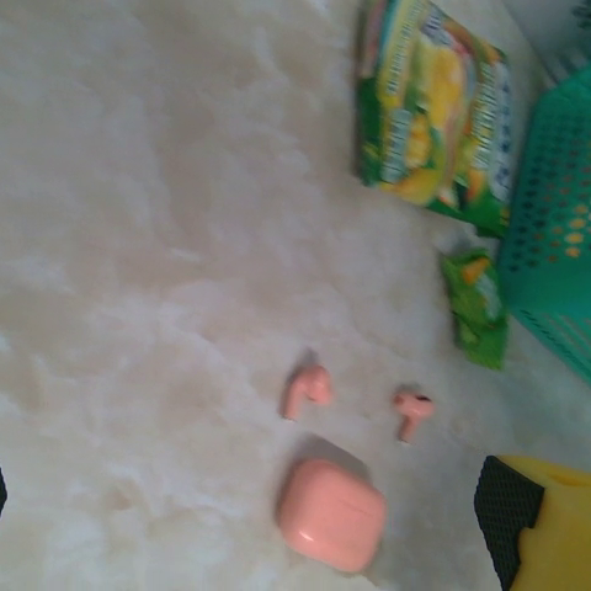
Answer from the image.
Input: Need the small green packet at <477, 303>'s length. (in cm) Answer in a sentence.
Output: The longest visible dimension of the small green packet at <477, 303> is 7.6 centimetres.
Input: I need to know which is nearer the camera, the pink case at <330, 514> or the yellow-green snack packet at <440, 111>. Answer in a sentence.
Output: The nearer to the camera, of the pink case at <330, 514> and the yellow-green snack packet at <440, 111>, is the pink case.
Input: How far apart are the small green packet at <477, 303> and the pink case at <330, 514> in real space, point to point in cm? Answer in a sentence.
Output: The small green packet at <477, 303> and the pink case at <330, 514> sit about 16.8 centimetres from each other.
